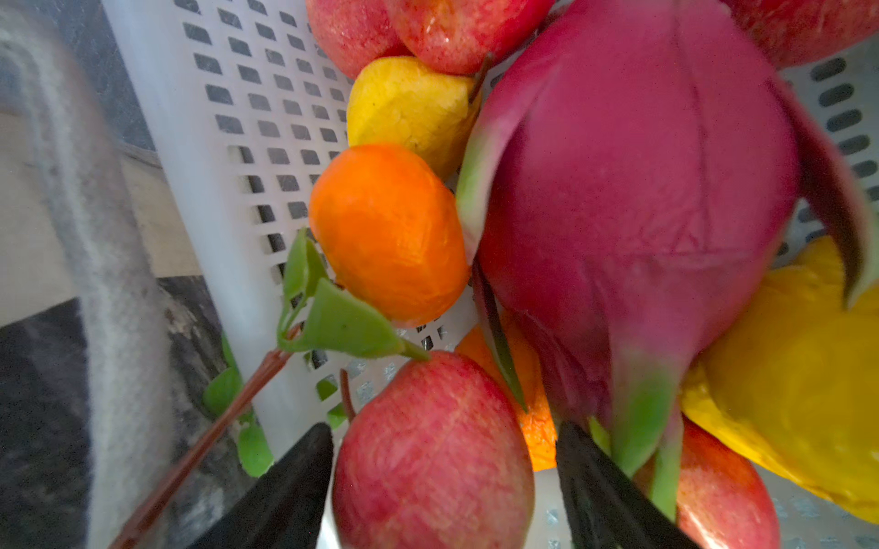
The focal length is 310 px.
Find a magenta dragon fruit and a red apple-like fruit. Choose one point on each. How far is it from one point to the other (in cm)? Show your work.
Magenta dragon fruit: at (648, 151), depth ≈ 6.6 cm
Red apple-like fruit: at (435, 477), depth ≈ 7.3 cm
Difference in the image plane ≈ 8.4 cm
Depth difference = 7.3 - 6.6 = 0.7 cm
Distance = sqrt(difference in the image plane^2 + depth difference^2) = sqrt(8.4^2 + 0.7^2) = 8.4 cm
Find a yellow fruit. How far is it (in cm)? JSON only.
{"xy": [410, 107], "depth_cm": 11.4}
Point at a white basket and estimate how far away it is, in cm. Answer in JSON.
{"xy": [242, 92], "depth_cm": 11.5}
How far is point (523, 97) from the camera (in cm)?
7.6
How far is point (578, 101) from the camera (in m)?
0.070
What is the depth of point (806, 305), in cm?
8.0
